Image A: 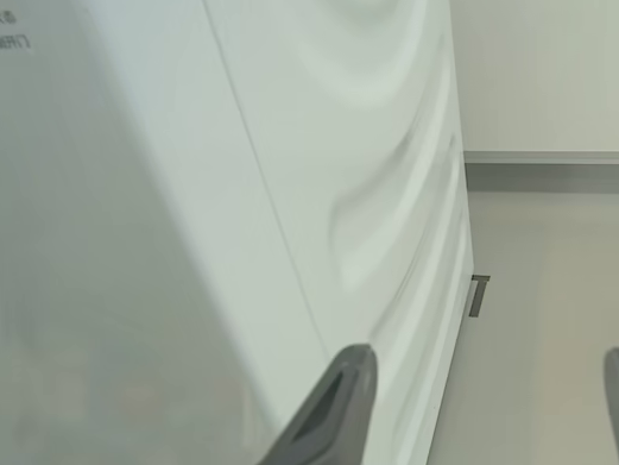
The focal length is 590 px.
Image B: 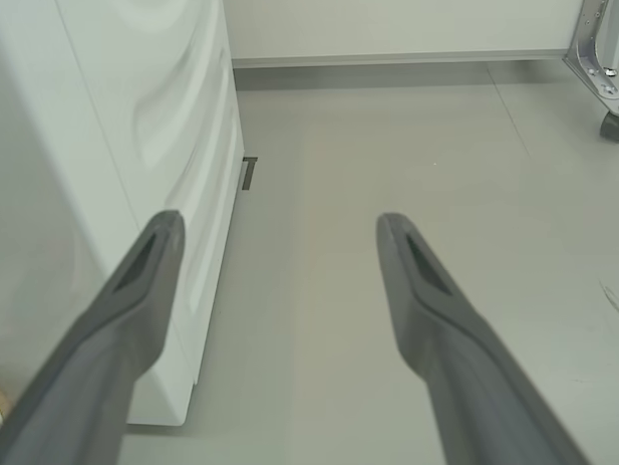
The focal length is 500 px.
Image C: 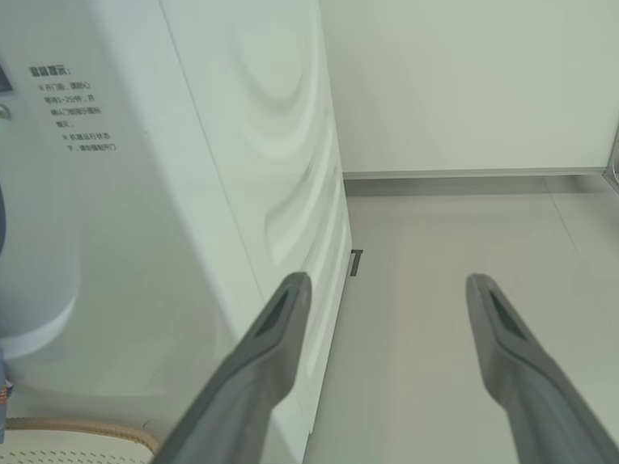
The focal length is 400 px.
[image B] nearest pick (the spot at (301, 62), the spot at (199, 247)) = the spot at (199, 247)
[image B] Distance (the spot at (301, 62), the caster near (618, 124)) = 51.5 cm
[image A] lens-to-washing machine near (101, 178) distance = 20.6 cm
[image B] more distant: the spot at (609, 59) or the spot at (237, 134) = the spot at (609, 59)
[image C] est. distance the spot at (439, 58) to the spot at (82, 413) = 77.1 cm
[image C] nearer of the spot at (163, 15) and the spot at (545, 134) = the spot at (163, 15)
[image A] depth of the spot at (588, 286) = 65.9 cm
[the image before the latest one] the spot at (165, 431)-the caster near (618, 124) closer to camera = the spot at (165, 431)
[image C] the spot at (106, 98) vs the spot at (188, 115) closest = the spot at (106, 98)
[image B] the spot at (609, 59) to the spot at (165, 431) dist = 92.3 cm
